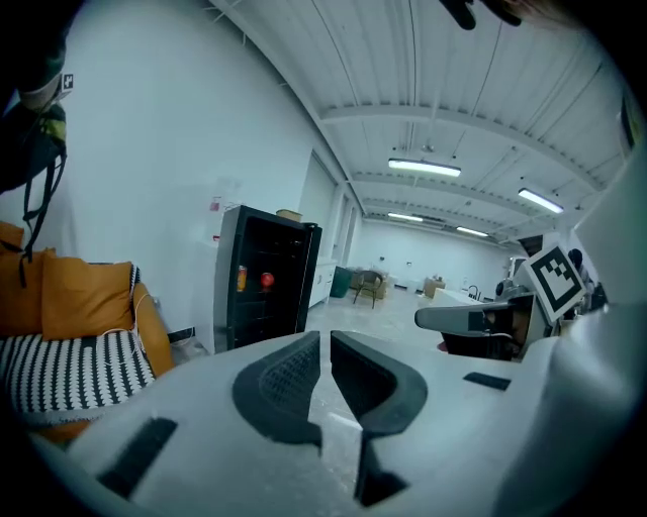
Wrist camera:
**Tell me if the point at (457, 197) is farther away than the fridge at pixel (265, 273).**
yes

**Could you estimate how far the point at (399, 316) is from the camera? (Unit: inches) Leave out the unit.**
102.1

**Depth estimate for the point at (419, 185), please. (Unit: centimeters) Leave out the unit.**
289.3

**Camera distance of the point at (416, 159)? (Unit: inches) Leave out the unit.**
87.7

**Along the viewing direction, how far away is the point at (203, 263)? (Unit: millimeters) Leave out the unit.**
949

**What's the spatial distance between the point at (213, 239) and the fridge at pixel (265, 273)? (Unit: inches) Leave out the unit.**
18.0

